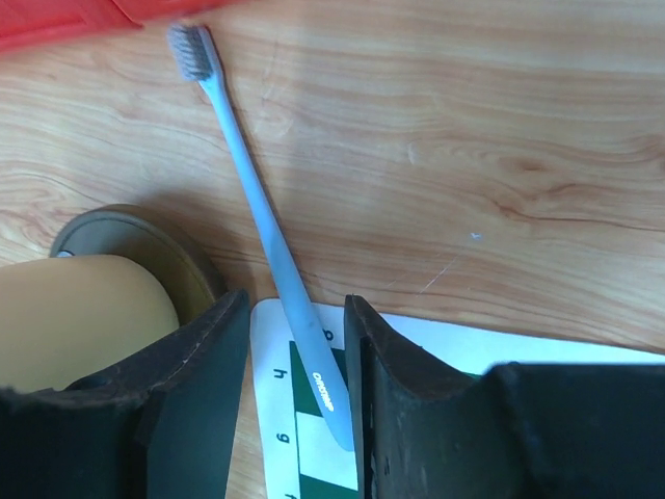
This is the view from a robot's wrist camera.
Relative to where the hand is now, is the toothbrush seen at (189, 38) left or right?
Going by the photo, left.
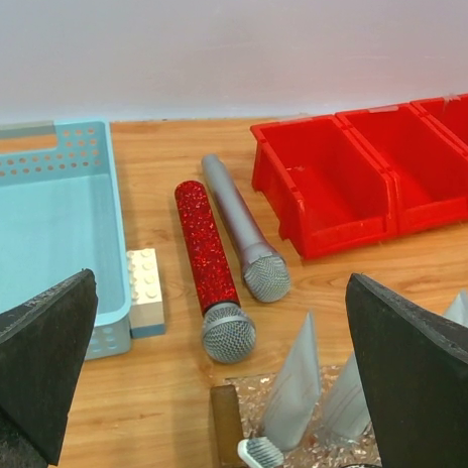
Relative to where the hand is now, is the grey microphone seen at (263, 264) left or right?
Going by the photo, right.
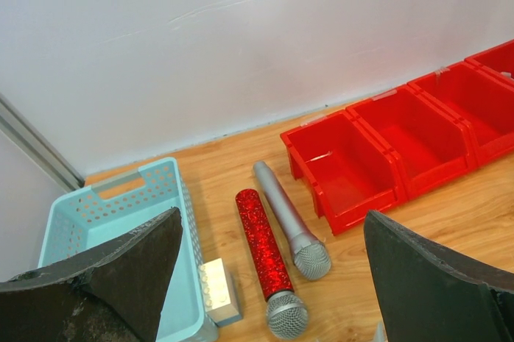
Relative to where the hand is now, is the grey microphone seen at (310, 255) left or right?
Going by the photo, right.
